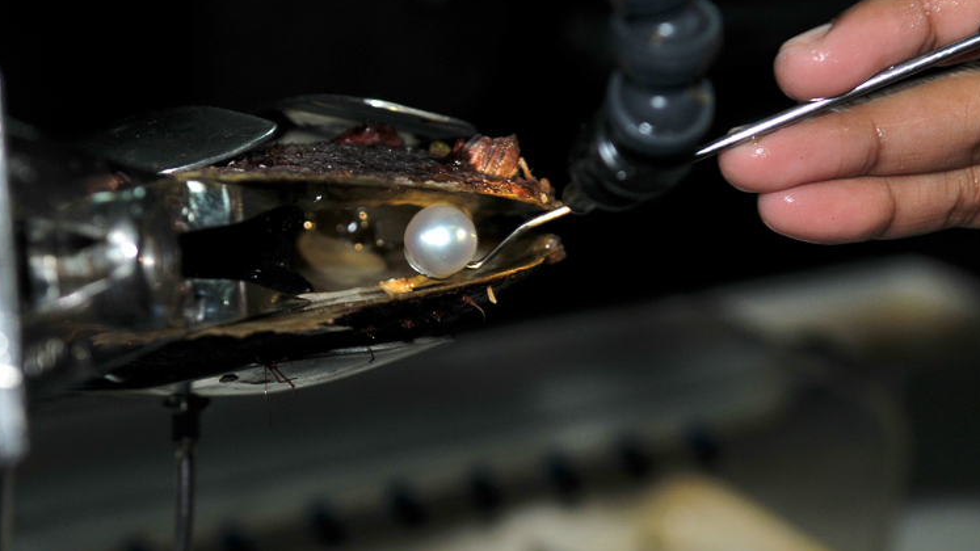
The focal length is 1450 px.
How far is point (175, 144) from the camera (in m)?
0.243
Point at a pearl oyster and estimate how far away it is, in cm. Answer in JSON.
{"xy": [332, 245], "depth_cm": 27.2}
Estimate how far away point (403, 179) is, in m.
0.244
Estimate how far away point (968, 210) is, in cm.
34.9
